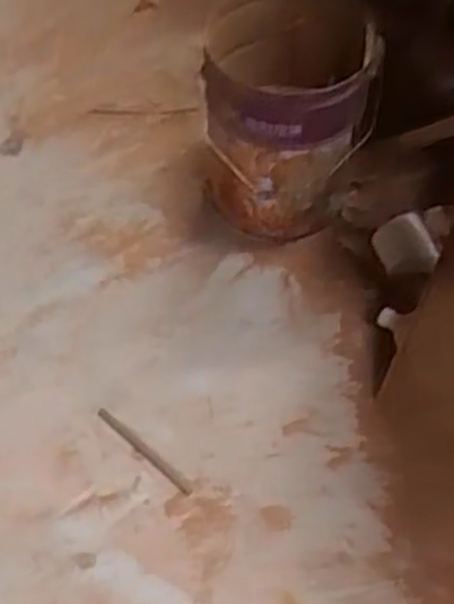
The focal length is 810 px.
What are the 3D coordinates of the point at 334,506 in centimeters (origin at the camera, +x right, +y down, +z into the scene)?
(17.2, 32.6, 127.7)

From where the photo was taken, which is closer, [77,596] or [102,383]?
[77,596]

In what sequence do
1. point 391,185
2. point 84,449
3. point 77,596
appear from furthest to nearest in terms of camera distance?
point 391,185, point 84,449, point 77,596

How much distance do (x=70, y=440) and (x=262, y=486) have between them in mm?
329

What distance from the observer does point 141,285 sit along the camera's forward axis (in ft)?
4.918

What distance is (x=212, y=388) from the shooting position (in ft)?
4.545

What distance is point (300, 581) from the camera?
1216 mm

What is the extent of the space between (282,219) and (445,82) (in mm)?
460

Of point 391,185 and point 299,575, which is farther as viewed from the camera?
point 391,185

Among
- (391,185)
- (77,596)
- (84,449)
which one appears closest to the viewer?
(77,596)

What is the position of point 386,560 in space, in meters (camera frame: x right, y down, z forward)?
(0.245, 0.397, 1.228)

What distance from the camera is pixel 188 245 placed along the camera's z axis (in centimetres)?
155.0

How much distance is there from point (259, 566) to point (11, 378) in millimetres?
528

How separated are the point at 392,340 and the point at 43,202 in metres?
0.732

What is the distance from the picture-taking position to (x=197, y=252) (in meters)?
1.548

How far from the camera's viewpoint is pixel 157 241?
1.559 m

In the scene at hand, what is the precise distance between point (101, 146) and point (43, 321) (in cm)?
46.3

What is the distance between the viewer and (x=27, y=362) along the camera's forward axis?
4.546ft

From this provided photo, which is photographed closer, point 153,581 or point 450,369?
point 153,581

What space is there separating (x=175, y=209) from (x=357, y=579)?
787mm

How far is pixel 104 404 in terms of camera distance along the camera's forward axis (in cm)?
136.1

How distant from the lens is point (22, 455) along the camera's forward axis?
131.6 cm

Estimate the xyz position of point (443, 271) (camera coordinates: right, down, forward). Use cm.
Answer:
(34.9, -4.8, 132.7)
